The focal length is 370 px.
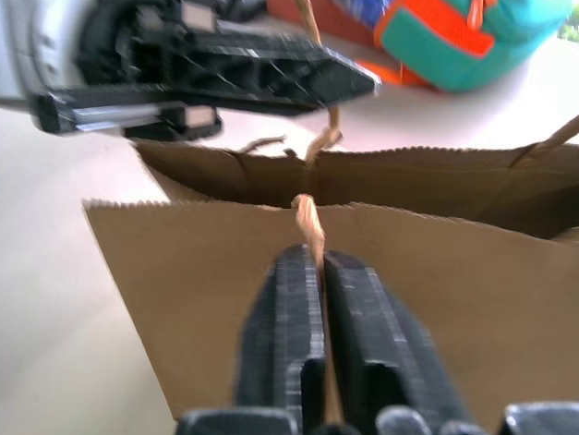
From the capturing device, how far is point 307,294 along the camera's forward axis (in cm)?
7.1

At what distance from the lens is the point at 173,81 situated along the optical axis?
0.128 m

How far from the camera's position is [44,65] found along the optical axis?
131 mm

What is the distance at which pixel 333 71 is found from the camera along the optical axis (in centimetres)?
12.4

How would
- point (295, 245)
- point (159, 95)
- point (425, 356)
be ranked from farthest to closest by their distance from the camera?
point (159, 95) > point (295, 245) > point (425, 356)

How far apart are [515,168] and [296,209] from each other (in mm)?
84

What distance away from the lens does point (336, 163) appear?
0.129m

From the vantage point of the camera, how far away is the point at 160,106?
0.431ft

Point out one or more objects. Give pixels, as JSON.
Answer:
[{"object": "tan cord handle", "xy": [308, 223]}]

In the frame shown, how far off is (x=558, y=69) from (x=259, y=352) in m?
0.528

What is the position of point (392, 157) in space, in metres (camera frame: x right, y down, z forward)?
(0.036, -0.021, 0.129)

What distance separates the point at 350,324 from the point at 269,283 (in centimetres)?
2.1

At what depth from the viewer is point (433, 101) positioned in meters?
0.389

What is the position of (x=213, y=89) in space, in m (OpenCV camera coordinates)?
(-0.027, -0.045, 0.128)

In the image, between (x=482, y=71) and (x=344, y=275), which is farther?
(x=482, y=71)

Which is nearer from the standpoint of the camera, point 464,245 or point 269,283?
point 269,283

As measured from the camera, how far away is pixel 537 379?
111 millimetres

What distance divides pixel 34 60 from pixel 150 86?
1.75 inches
